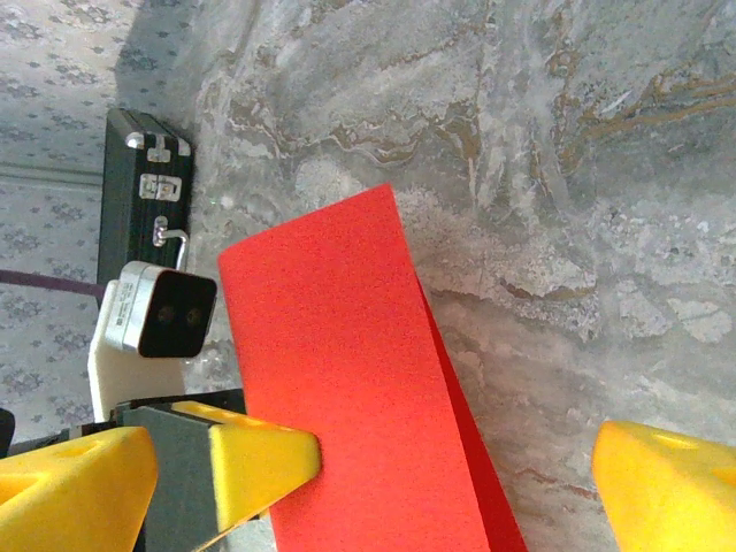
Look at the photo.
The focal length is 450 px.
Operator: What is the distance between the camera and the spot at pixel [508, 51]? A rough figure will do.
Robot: Around 186 mm.
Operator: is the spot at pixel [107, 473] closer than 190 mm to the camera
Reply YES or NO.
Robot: YES.
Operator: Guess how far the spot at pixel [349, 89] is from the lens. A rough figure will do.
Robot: It's roughly 275 mm from the lens.
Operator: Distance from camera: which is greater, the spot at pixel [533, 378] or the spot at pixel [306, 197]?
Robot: The spot at pixel [306, 197] is farther.
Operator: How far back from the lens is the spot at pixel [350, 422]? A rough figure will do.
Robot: It's 165 mm away.
